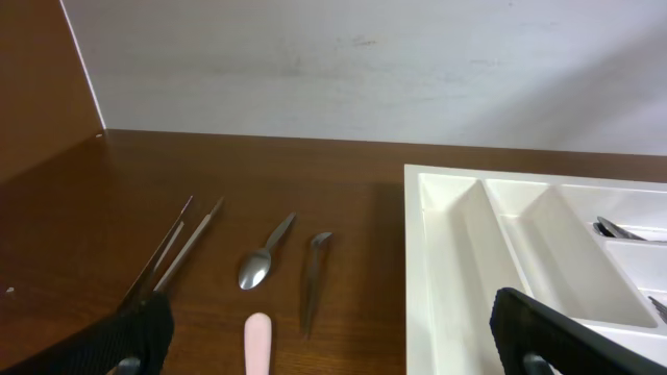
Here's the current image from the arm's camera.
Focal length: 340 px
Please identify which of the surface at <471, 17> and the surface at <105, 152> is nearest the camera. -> surface at <471, 17>
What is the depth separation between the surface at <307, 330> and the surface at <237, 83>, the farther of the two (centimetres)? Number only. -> 30.9
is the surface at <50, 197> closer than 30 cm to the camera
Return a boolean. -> false
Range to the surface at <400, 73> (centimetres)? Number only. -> 55.0
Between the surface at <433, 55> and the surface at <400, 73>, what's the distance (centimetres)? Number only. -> 5.6
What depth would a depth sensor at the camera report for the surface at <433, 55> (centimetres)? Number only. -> 53.1
